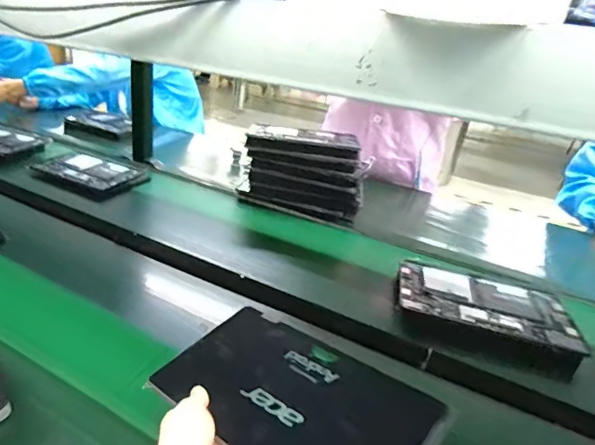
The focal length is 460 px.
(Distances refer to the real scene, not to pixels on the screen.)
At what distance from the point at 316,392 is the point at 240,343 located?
101mm

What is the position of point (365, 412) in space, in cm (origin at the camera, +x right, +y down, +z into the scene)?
(5.8, 17.7, 46.9)

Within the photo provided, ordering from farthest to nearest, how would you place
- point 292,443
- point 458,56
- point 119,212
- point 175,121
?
point 175,121, point 119,212, point 292,443, point 458,56

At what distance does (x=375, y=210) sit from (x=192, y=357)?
95.5cm

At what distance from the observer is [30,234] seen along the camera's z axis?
835mm

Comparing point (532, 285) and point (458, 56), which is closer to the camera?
point (458, 56)

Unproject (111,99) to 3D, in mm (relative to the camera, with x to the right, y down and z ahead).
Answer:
(-719, -474, 1657)

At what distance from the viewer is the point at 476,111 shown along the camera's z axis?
10.41 inches

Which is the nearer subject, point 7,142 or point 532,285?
point 532,285

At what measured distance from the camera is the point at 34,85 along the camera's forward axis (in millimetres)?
1278

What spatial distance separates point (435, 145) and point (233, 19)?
3.574 feet

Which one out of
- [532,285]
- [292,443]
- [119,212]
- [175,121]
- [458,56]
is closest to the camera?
[458,56]

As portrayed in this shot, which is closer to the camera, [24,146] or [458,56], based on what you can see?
[458,56]

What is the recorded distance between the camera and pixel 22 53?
167.6 centimetres

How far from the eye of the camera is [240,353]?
52.5cm

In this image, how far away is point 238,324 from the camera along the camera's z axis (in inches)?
22.54

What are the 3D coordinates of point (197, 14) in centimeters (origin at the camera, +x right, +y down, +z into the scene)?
(-6.7, -13.8, 29.3)

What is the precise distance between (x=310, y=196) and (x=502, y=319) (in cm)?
43.9

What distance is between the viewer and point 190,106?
1.727 meters

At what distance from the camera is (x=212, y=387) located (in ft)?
1.578

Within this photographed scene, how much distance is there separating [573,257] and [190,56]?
1252mm

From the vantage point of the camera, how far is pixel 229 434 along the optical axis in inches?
17.40

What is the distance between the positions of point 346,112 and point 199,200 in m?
0.493
